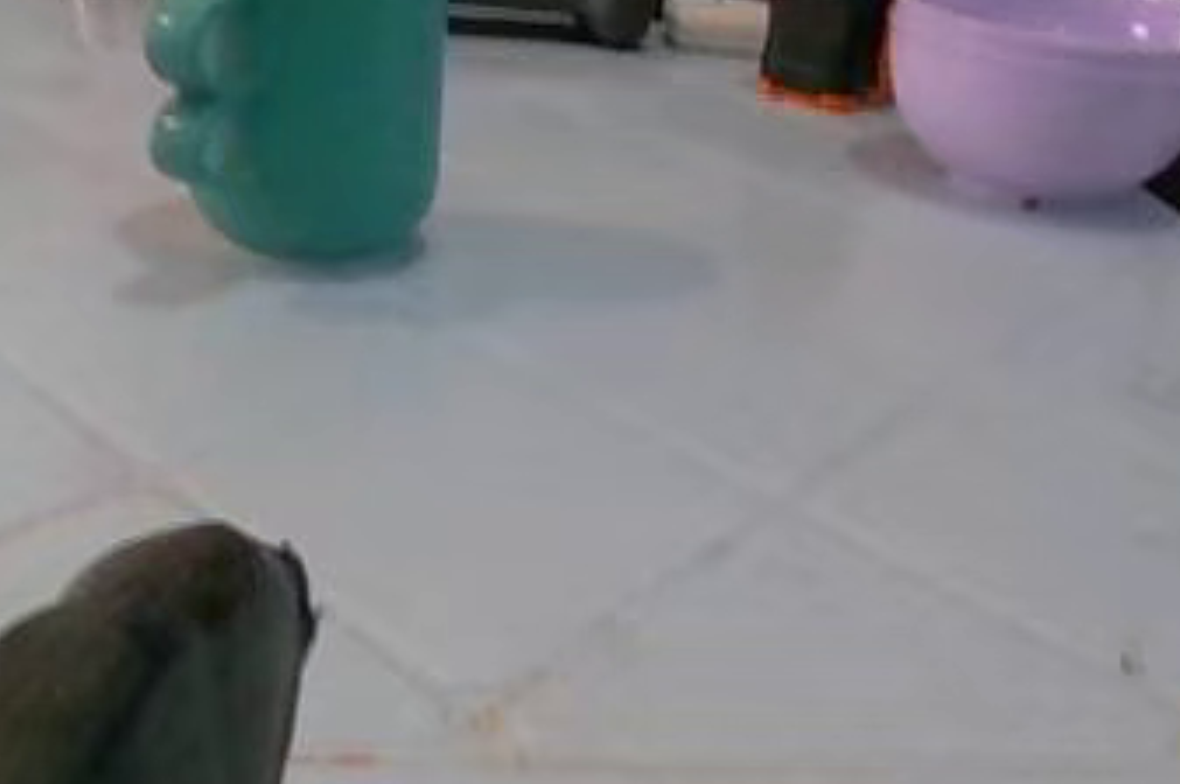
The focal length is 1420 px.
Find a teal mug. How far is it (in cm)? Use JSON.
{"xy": [295, 40], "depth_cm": 37.8}
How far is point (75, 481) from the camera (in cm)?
30.0
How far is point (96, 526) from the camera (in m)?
0.286
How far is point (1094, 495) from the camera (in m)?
0.355
